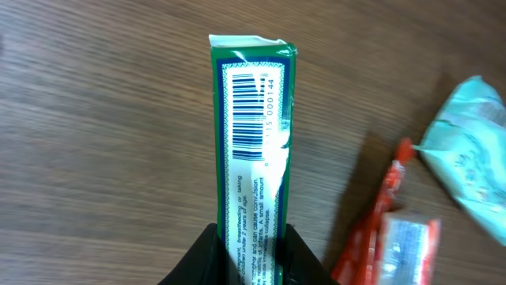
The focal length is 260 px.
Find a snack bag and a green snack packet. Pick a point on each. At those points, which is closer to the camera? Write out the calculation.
Snack bag: at (462, 146), depth ≈ 17.9 cm
Green snack packet: at (254, 59), depth ≈ 6.7 cm
Comparison: 6.7 < 17.9
Closer: green snack packet
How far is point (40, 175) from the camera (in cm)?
13.3
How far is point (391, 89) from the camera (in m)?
0.198
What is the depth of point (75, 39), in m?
0.136
